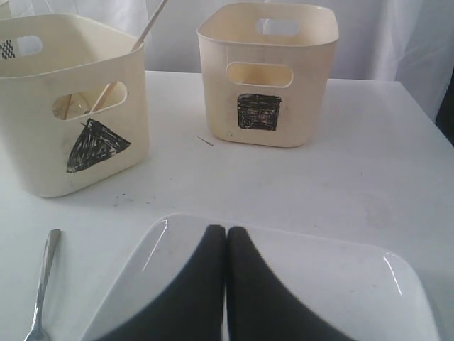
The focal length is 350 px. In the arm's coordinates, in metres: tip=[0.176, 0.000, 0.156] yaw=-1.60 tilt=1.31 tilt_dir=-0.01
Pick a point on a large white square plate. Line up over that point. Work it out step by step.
Large white square plate: pixel (319, 278)
Spot straight below the gripper: below the picture
Error right in the picture: about 0.081 m
Error up in the picture: about 0.115 m
Picture right, in the arm's axes = (cos(yaw), sin(yaw)) = (cos(-1.60), sin(-1.60)) = (-0.029, -1.000)
Picture up, in the arm's axes = (-sin(yaw), cos(yaw)) = (1.000, -0.029)
Move = error right * picture right + error up * picture up = 0.081 * (-0.029, -1.000) + 0.115 * (1.000, -0.029) = (0.113, -0.084) m
Goal = tip + move = (0.176, 0.000) + (0.113, -0.084) = (0.289, -0.084) m
Distance to move = sqrt(0.113^2 + (-0.084)^2) = 0.141 m
Lined up to begin with (within 0.02 m)? 0.141 >= 0.02, so no
